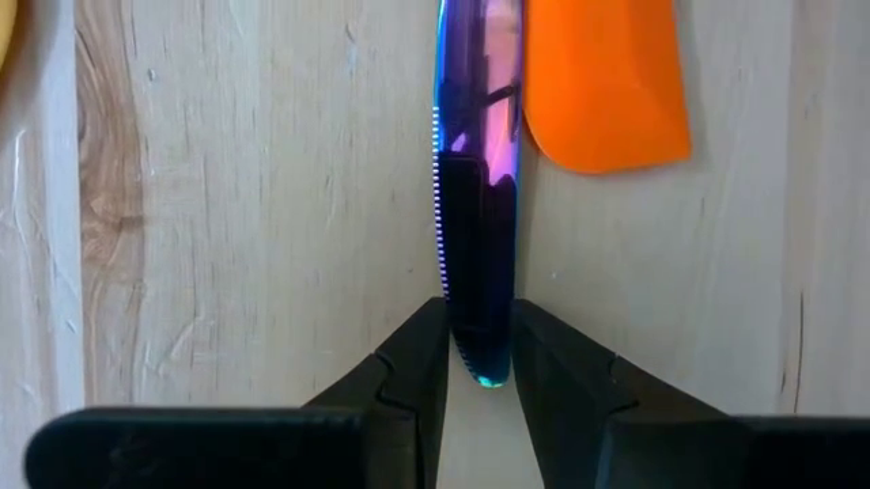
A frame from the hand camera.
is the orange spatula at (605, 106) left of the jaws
No

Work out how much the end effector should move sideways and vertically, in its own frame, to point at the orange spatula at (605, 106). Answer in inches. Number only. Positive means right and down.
[1.1, -2.0]

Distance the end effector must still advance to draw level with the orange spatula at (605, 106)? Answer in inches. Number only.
0.4

